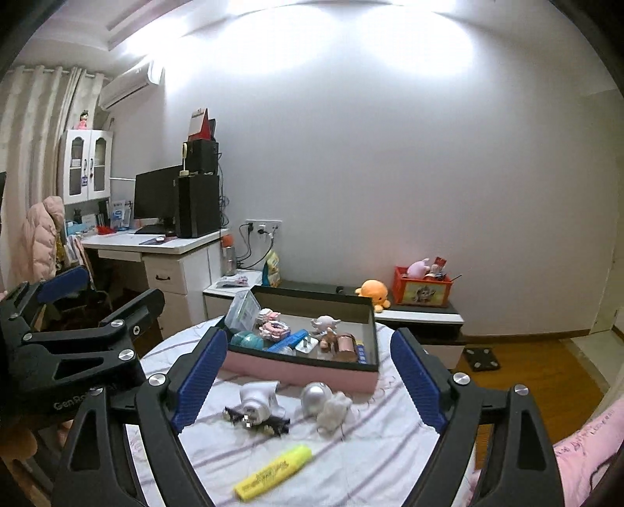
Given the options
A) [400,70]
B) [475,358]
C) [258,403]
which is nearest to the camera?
[258,403]

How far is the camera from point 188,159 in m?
1.18

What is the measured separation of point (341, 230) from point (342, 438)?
1.29 metres

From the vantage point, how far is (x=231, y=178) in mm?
1471

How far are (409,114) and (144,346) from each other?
2331 millimetres

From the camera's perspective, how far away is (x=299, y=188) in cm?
141.7

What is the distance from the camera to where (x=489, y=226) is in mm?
1245

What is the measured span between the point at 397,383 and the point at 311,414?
0.15 meters

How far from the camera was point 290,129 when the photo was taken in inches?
51.64

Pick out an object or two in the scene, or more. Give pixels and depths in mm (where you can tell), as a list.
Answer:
- striped cloth (371, 449): 227 mm
- yellow highlighter (273, 472): 189 mm
- scale (482, 357): 1290 mm
- white plug adapter (257, 398): 263 mm
- studded black clip (234, 415): 264 mm
- orange plush (373, 291)

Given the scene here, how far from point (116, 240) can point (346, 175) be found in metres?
1.60

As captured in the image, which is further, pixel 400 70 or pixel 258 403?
pixel 400 70

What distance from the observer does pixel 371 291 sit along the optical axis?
122.0 centimetres

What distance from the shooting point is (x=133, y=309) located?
4.20 inches

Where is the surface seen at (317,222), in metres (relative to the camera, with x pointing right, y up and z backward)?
(0.063, 0.271, -1.461)

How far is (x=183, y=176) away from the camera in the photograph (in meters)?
1.17

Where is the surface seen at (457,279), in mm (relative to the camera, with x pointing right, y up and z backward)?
(1009, -83, -1390)
